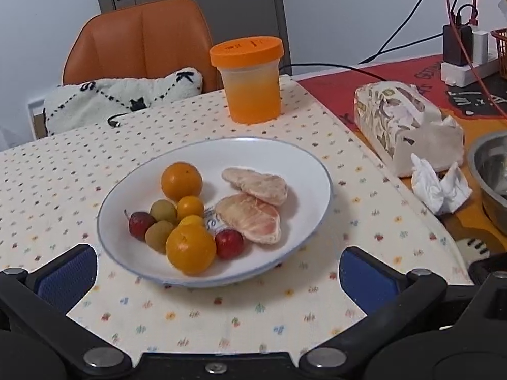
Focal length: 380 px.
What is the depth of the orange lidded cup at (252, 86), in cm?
53.3
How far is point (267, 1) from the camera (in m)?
1.772
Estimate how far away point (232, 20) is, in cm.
178.3
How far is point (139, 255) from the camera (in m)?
0.307
